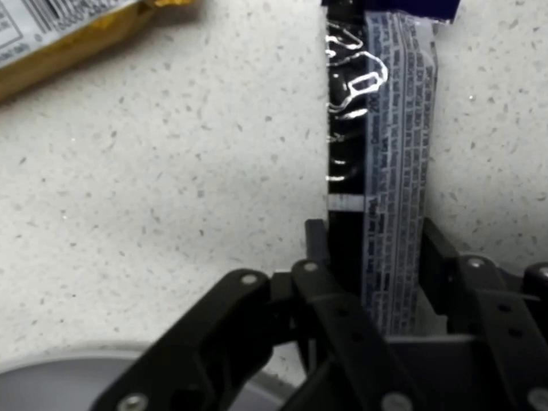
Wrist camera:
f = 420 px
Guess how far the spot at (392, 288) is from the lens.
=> 158 mm or so.
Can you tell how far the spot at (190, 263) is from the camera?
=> Around 181 mm.
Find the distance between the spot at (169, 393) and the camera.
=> That's 81 mm.
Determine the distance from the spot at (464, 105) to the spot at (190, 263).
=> It's about 129 mm.
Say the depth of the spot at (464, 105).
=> 157 mm or so.
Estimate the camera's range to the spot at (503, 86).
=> Close to 155 mm.
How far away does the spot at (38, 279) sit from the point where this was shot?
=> The spot at (38, 279) sits about 188 mm away.
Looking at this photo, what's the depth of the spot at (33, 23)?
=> Somewhere near 138 mm.
